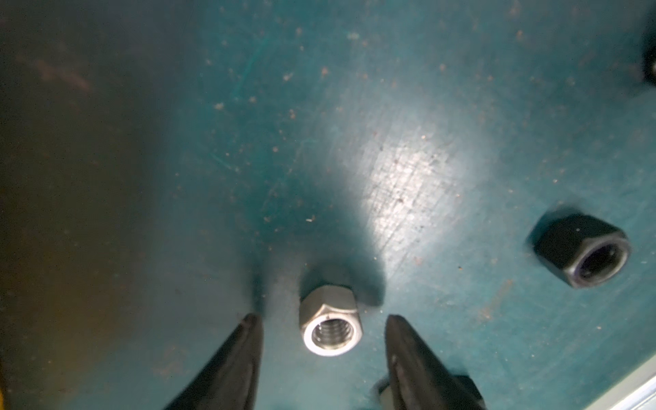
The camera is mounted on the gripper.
<question>From the camera's point of view, which is nearer: the spot at pixel (135, 145) or the spot at pixel (525, 287)?</question>
<answer>Looks like the spot at pixel (135, 145).</answer>
<question>camera to the spot at pixel (400, 263) distance pls</question>
<answer>That's 0.094 metres.</answer>
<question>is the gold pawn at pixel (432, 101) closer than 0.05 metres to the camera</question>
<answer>I don't see a gold pawn.</answer>
<question>Where in the image can you see a black nut?</question>
<answer>(582, 253)</answer>
<question>Point to a silver nut, then give the depth in m.</question>
<answer>(330, 326), 0.094 metres</answer>
